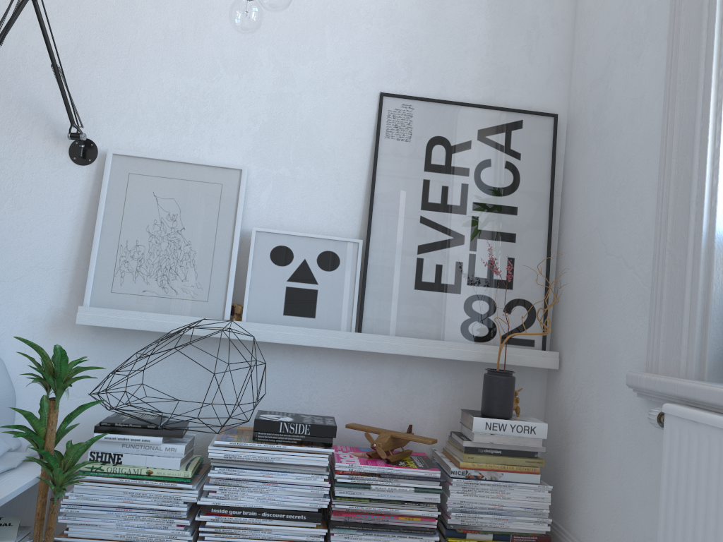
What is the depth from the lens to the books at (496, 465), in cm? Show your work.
Opposite edges: (446, 457), (539, 470)
Actual size parallel to the image plane ≈ 29.4 cm
Apparent size = sqrt((539 - 446)^2 + (470 - 457)^2) = 94 px
Focal length ≈ 630 px
Distance = focal length * actual size / apparent size = 630 * 29.4 / 94 = 197.0 cm
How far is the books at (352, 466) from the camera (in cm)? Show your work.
Opposite edges: (332, 466), (377, 466)
Actual size parallel to the image plane ≈ 13.3 cm
Apparent size = 377 - 332 = 45 px
Distance = focal length * actual size / apparent size = 630 * 13.3 / 45 = 186.2 cm
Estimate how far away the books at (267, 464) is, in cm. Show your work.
Opposite edges: (208, 458), (327, 466)
Actual size parallel to the image plane ≈ 35.4 cm
Apparent size = sqrt((327 - 208)^2 + (466 - 458)^2) = 119 px
Distance = focal length * actual size / apparent size = 630 * 35.4 / 119 = 187.4 cm
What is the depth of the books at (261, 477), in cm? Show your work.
Opposite edges: (209, 471), (327, 481)
Actual size parallel to the image plane ≈ 35.4 cm
Apparent size = sqrt((327 - 209)^2 + (481 - 471)^2) = 118 px
Distance = focal length * actual size / apparent size = 630 * 35.4 / 118 = 189.0 cm
